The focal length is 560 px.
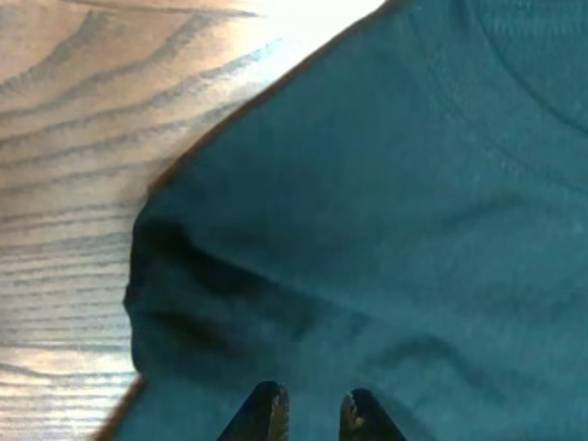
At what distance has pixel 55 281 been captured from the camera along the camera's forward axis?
0.204 m

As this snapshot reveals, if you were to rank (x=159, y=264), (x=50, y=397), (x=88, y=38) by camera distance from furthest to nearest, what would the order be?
(x=50, y=397)
(x=159, y=264)
(x=88, y=38)

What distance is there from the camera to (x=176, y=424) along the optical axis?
22.6 cm

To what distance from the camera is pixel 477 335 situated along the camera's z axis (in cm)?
22.1

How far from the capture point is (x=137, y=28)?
0.174 metres

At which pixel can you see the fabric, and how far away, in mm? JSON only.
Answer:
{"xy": [539, 281], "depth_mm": 214}

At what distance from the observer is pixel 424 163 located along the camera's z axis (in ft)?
0.636

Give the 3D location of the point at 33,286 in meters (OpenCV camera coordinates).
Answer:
(-0.094, 0.024, 0.204)

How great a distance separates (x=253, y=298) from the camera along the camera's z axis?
207 millimetres

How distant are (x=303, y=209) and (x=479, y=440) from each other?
133 millimetres

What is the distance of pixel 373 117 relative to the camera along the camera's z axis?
7.36 inches

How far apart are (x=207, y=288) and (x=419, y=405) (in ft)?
0.336

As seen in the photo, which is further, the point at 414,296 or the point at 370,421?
the point at 414,296

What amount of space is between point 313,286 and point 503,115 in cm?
9.1

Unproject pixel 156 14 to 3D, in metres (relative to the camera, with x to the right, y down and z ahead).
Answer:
(-0.042, -0.064, 0.173)

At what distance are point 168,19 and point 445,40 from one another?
89 mm

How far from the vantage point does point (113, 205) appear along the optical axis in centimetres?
19.5

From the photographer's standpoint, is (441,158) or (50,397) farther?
(50,397)
